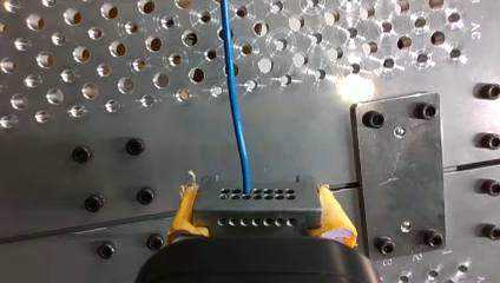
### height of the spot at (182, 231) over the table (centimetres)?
Relative to the table, the height of the spot at (182, 231) is 10.7 cm.

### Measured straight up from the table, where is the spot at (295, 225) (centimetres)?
The spot at (295, 225) is 10.6 cm above the table.

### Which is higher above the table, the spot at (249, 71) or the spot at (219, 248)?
The one that's higher is the spot at (219, 248).

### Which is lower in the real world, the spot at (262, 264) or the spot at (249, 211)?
The one that's lower is the spot at (249, 211).

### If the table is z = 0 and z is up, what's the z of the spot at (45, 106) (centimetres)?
The spot at (45, 106) is 0.0 cm above the table.

